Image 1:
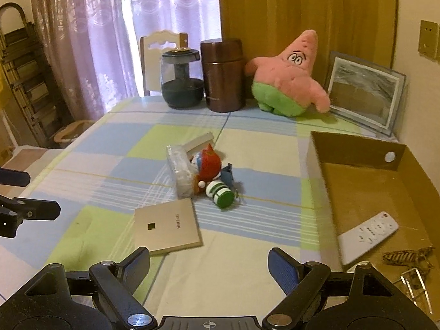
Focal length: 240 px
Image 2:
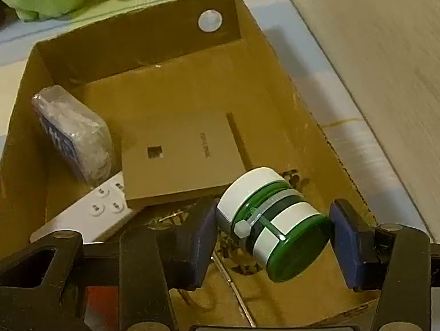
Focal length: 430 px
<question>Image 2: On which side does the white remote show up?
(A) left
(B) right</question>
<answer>A</answer>
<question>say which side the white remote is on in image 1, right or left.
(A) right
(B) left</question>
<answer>A</answer>
